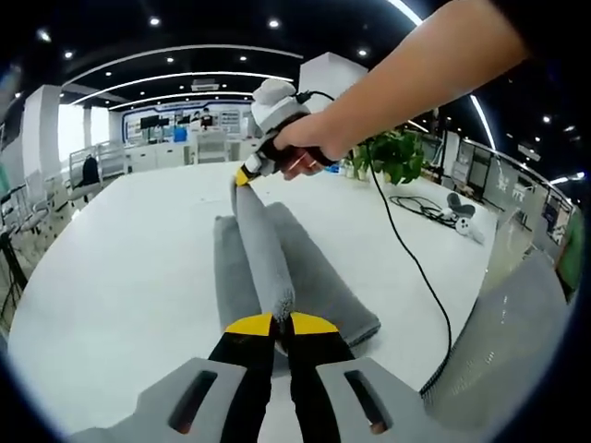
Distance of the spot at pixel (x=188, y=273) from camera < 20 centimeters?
no
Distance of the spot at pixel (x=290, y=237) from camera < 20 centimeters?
no
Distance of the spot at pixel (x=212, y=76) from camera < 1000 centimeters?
yes
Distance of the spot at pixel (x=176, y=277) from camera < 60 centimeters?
yes
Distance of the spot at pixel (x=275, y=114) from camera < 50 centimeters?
yes
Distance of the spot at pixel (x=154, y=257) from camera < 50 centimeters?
yes
